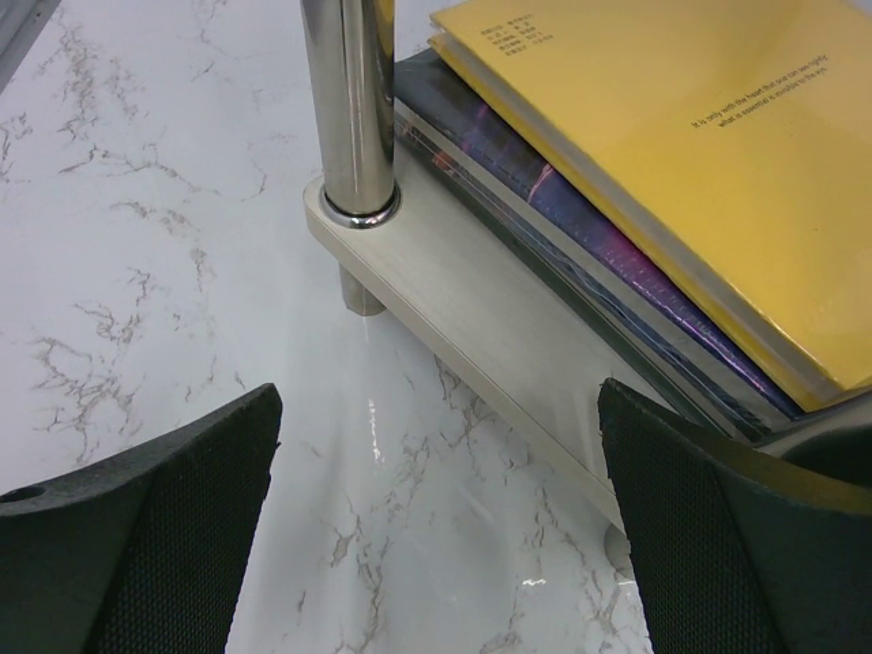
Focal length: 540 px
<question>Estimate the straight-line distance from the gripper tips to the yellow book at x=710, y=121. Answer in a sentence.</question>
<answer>From the end effector fingertips to the yellow book at x=710, y=121 it is 116 mm.</answer>
